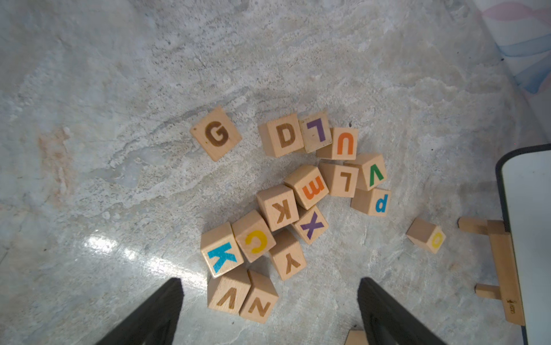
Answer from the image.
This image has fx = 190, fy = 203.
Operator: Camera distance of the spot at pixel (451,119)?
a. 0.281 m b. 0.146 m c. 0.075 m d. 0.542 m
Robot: a.
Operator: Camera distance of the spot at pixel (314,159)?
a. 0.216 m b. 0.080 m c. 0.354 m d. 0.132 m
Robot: a.
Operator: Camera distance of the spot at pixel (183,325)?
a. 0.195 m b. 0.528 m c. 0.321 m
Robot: a.
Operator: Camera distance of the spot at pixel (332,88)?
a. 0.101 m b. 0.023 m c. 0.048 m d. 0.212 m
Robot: d.
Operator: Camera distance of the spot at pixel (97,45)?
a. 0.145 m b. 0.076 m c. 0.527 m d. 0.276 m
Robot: a.
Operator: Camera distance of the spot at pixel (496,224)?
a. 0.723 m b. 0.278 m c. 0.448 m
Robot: b.
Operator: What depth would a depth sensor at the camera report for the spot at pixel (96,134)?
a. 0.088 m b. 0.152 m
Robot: b.
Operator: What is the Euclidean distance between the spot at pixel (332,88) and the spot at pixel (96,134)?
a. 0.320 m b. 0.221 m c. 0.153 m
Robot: b.
